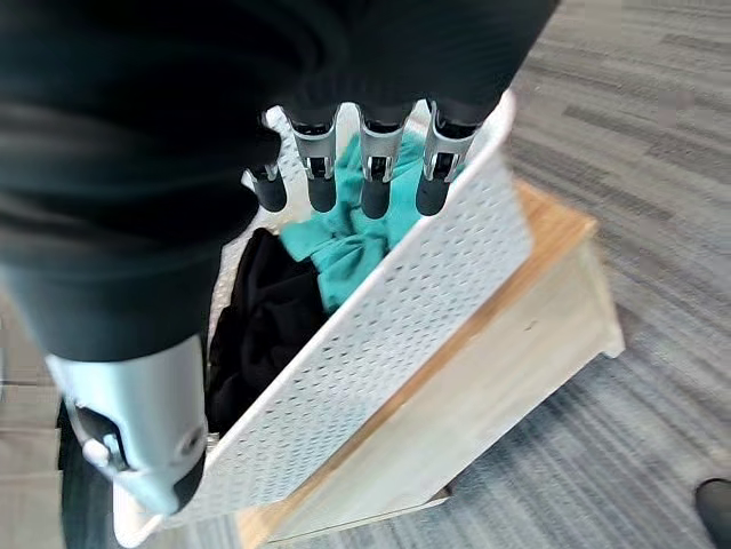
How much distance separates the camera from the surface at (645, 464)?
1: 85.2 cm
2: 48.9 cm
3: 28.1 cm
2

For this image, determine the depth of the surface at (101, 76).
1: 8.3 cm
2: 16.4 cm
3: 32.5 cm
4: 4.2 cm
4

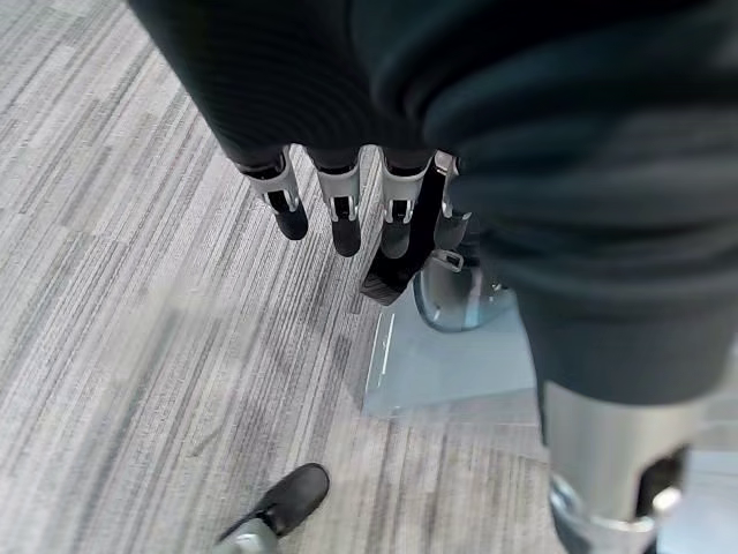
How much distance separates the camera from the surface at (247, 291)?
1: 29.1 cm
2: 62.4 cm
2

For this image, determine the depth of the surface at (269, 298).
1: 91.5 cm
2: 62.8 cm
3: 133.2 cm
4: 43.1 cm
2

